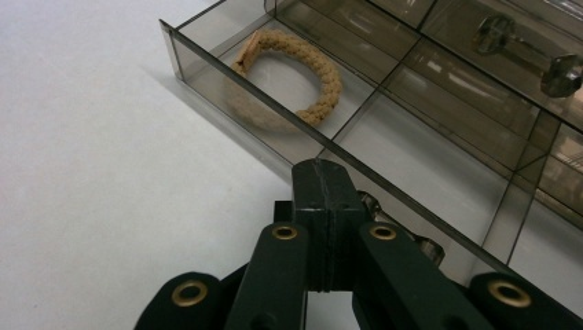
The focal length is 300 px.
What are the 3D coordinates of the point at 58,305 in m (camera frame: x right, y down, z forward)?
(-0.070, 0.043, 0.090)

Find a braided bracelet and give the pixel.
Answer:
(296, 76)

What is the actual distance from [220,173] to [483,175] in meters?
0.118

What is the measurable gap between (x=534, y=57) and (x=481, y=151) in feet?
0.181

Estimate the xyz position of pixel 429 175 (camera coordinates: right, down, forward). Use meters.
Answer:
(0.062, 0.005, 0.133)

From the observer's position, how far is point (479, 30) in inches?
3.98

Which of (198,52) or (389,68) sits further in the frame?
(389,68)

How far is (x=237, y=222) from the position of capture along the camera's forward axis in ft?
0.362

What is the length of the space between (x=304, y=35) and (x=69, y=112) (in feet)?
0.385

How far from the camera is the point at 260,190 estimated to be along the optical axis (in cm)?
11.8

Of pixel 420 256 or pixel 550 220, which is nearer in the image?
pixel 420 256

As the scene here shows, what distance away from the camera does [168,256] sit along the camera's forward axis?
101 millimetres

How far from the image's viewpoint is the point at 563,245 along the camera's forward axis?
0.126m

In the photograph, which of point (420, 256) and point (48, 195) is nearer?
point (420, 256)

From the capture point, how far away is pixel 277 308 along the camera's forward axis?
1.91 inches

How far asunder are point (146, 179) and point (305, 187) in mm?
66

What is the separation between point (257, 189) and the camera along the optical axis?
0.386 ft

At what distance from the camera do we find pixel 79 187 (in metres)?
0.108
